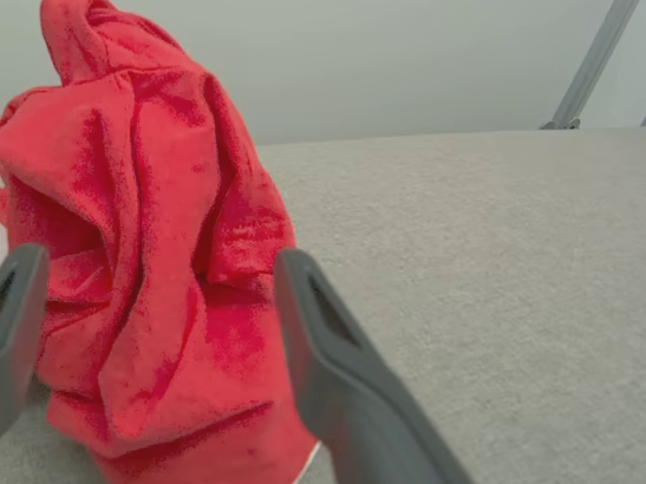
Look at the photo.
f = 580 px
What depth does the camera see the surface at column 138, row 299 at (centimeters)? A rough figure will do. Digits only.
14

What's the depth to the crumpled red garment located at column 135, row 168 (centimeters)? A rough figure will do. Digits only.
15

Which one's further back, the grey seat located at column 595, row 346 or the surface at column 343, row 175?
surface at column 343, row 175

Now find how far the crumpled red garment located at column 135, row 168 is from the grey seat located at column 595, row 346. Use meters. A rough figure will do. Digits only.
0.24

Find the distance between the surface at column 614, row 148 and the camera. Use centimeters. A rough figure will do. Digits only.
57

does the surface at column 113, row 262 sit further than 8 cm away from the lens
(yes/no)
yes

